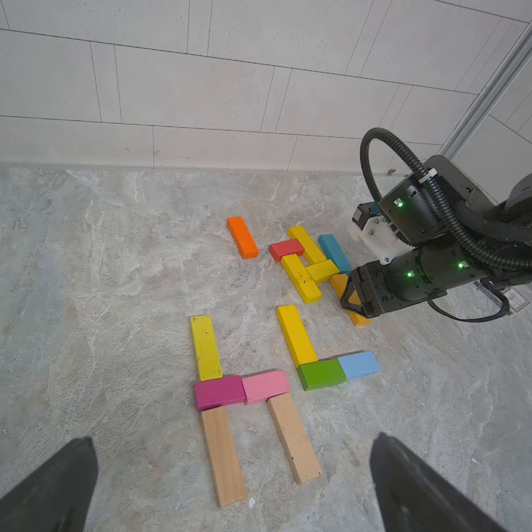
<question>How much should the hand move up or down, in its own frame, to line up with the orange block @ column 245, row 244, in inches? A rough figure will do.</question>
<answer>Move the gripper 4 in down.</answer>
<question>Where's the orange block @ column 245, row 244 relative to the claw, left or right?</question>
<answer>Easy: right.</answer>
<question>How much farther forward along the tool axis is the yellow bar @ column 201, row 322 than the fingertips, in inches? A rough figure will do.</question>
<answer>About 11 in, forward only.</answer>
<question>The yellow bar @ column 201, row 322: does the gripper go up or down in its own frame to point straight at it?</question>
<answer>In gripper coordinates, the vertical direction toward the yellow bar @ column 201, row 322 is down.</answer>
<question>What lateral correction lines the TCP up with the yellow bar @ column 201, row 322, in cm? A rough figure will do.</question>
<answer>Looks like 5 cm left.</answer>
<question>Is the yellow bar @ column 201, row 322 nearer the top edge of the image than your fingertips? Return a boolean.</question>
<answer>True.</answer>
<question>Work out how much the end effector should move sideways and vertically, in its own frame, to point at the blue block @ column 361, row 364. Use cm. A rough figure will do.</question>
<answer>The in-plane displacement from the gripper axis to the blue block @ column 361, row 364 amounts to 18 cm right and 20 cm down.</answer>
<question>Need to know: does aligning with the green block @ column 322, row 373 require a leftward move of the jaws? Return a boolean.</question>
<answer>false</answer>
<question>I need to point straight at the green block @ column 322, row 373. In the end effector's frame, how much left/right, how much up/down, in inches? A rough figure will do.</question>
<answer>Move the gripper 5 in right and 8 in down.</answer>
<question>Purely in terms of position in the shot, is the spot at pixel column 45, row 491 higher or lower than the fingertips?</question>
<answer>In the shot, the spot at pixel column 45, row 491 appears lower than the fingertips.</answer>
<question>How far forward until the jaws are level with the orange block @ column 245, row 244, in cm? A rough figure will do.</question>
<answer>42 cm along the approach axis.</answer>
